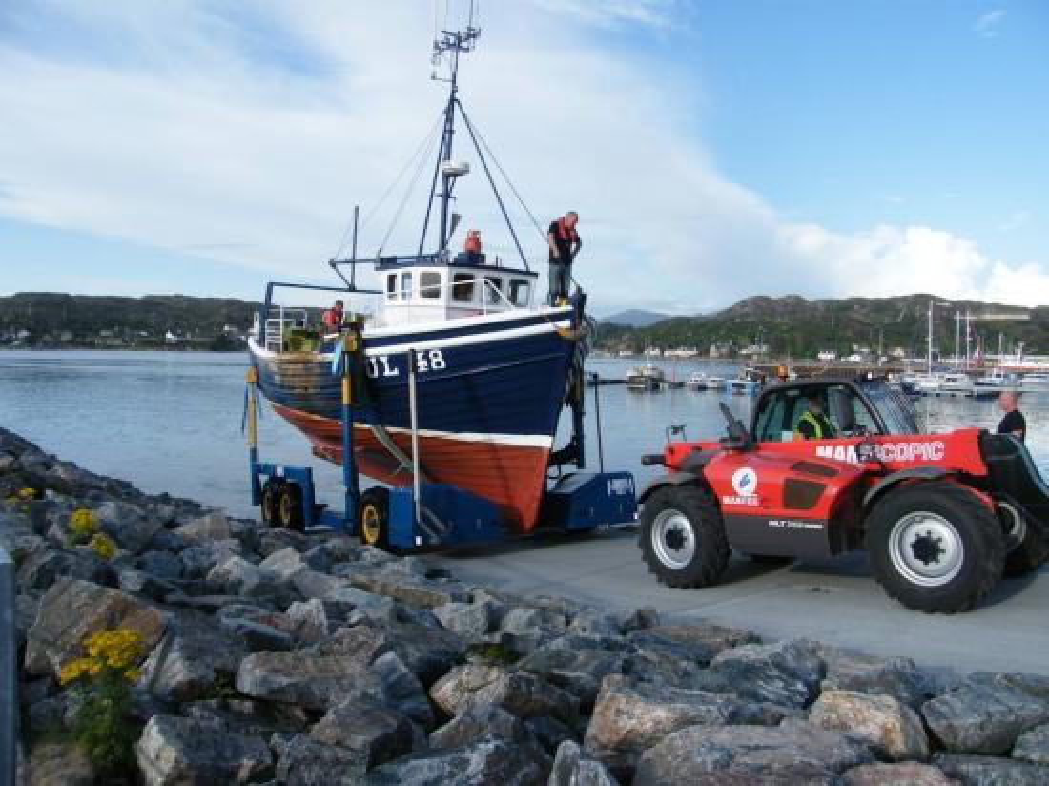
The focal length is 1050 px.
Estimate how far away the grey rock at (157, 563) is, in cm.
866.4
